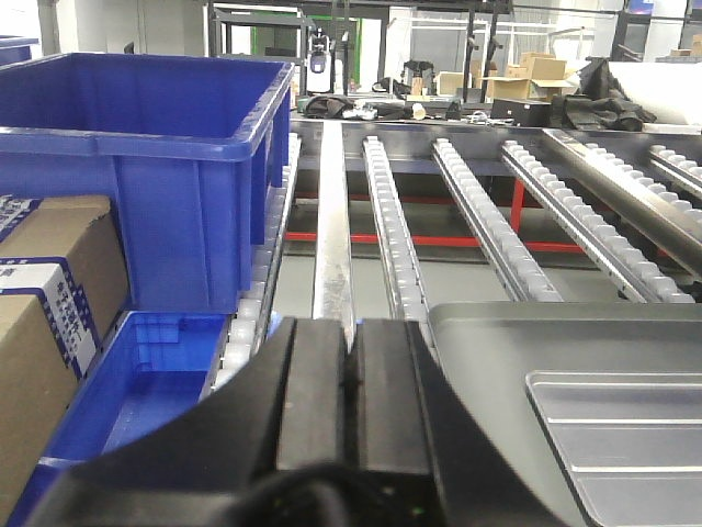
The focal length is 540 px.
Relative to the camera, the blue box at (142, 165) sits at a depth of 427 mm.
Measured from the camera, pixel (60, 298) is 369 mm away.
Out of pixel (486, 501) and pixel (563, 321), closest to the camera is pixel (486, 501).
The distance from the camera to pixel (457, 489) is 67 mm.
